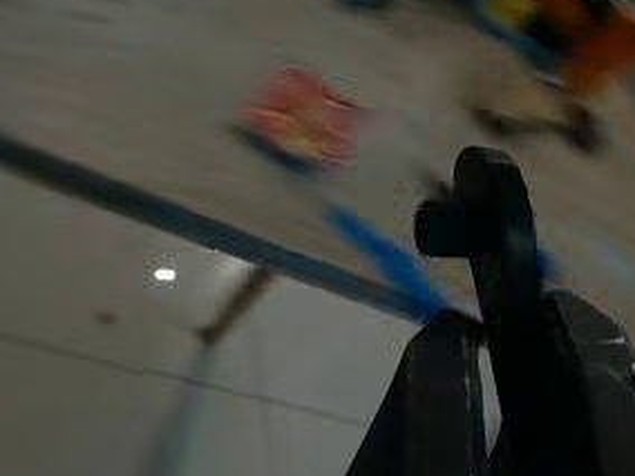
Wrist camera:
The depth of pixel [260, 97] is 388 millimetres.
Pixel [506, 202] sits 101 millimetres from the camera.
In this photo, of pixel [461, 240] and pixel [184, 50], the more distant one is pixel [184, 50].
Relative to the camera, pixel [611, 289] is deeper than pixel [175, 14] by 82 millimetres.
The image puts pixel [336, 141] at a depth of 400 millimetres.
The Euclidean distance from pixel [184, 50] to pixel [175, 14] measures 27 millimetres.
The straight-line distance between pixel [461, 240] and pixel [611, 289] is 400 millimetres.
